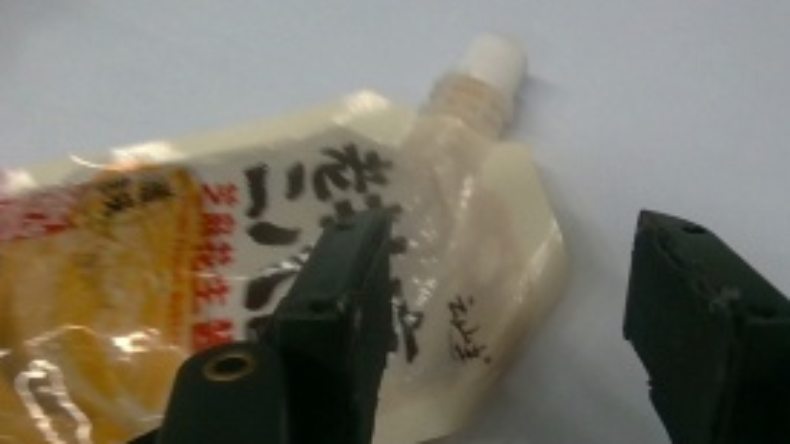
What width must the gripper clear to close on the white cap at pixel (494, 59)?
Roughly 1.6 centimeters.
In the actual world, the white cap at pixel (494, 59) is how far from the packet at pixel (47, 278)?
~11.2 centimeters
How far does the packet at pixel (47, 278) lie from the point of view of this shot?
It's about 13.1 centimeters away.
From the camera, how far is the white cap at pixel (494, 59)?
Roughly 15.6 centimeters from the viewpoint.
